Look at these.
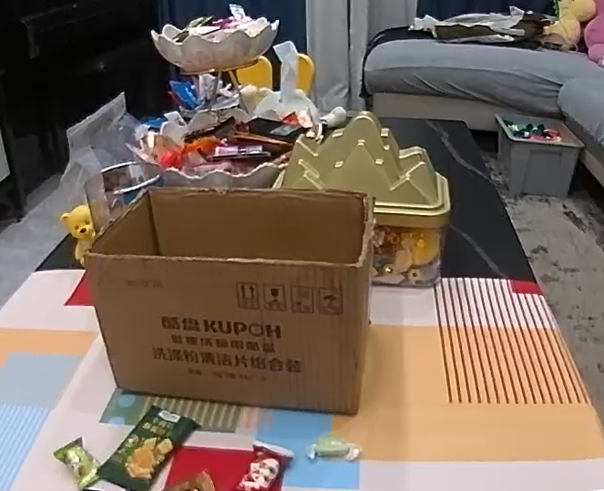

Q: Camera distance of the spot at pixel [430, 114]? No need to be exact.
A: roughly 2.07 meters
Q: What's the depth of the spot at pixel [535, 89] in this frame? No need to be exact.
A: roughly 1.92 meters
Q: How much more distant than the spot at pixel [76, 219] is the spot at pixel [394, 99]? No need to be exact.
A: roughly 1.38 meters
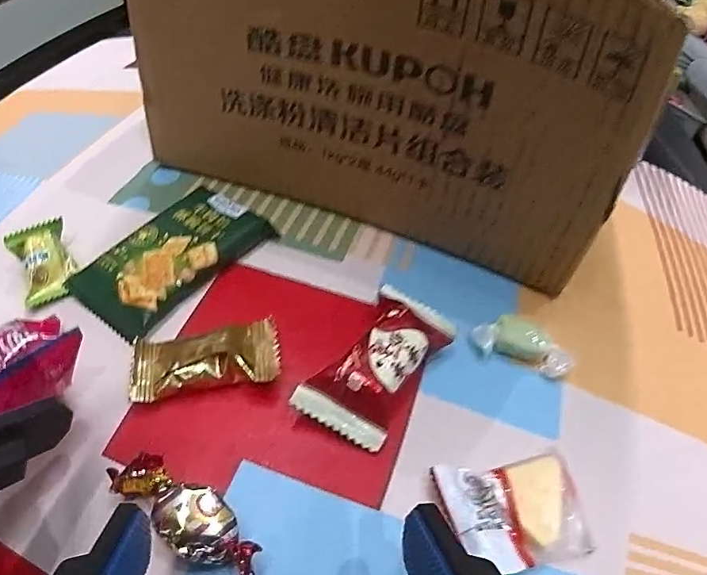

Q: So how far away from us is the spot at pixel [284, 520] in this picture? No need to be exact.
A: roughly 0.14 meters
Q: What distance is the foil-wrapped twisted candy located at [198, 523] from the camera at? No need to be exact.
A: roughly 0.12 meters
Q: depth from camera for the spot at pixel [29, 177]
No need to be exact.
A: roughly 0.26 meters
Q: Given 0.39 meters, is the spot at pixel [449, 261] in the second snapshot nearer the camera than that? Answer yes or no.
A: yes
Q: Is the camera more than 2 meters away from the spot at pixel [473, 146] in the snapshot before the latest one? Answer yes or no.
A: no
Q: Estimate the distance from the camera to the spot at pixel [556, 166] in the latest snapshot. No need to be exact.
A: roughly 0.18 meters
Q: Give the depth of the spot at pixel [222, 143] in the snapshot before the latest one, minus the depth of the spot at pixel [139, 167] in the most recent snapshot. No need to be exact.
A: 0.49 meters
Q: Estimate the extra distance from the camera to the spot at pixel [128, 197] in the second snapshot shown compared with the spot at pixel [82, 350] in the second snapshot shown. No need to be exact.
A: roughly 0.07 meters
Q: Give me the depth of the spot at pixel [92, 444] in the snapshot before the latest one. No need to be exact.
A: roughly 0.46 meters
